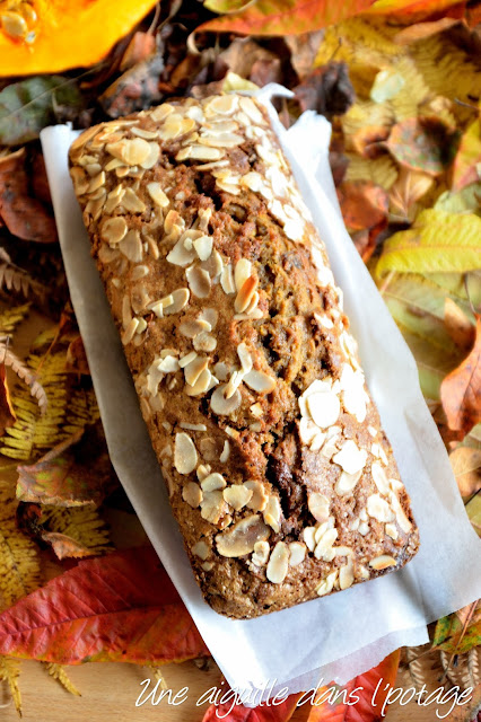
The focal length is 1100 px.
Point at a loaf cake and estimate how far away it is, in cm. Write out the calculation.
Position in the image: (242, 357)
Edge pixels: (156, 108), (323, 591)
Apparent size = √((323 - 156)² + (591 - 108)²) = 511 px
Physical size ≈ 23.4 cm
Distance = focal length · physical size / apparent size = 1100 · 23.4 / 511 = 50.4 cm
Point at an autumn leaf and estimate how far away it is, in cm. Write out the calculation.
Position in the image: (70, 472)
Edge pixels: (17, 498), (107, 454)
Apparent size = √((107 - 17)² + (498 - 454)²) = 100 px
Physical size ≈ 5.0 cm
Distance = focal length · physical size / apparent size = 1100 · 5.0 / 100 = 55.0 cm
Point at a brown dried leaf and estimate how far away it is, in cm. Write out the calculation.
Position in the image: (326, 90)
Edge pixels: (298, 102), (350, 81)
Apparent size = √((350 - 298)² + (102 - 81)²) = 56 px
Physical size ≈ 3.0 cm
Distance = focal length · physical size / apparent size = 1100 · 3.0 / 56 = 58.9 cm
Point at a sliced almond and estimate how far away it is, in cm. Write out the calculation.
Position in the image: (242, 537)
Edge pixels: (218, 551), (264, 524)
Apparent size = √((264 - 218)² + (551 - 524)²) = 53 px
Physical size ≈ 2.4 cm
Distance = focal length · physical size / apparent size = 1100 · 2.4 / 53 = 49.8 cm
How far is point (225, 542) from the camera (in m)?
0.491
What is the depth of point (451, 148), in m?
0.599
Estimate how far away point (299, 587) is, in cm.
49.8
